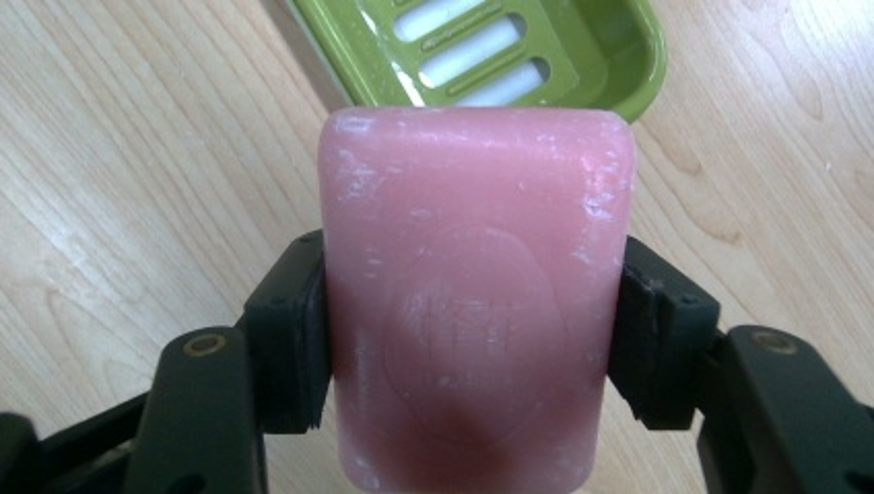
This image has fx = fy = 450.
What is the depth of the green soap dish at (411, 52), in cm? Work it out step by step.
Actual size: about 9.5 cm
Edges: (324, 60), (664, 60)
Size in the image = 664 - 324 = 340 px
Depth = focal length * actual size / size in the image = 450 * 9.5 / 340 = 12.6 cm
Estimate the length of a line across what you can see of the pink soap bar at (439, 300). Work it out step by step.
Actual size: about 5.0 cm
Edges: (328, 300), (615, 300)
Size in the image = 615 - 328 = 287 px
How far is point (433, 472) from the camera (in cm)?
8.2
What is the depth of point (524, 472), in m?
0.08
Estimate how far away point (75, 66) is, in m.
0.15
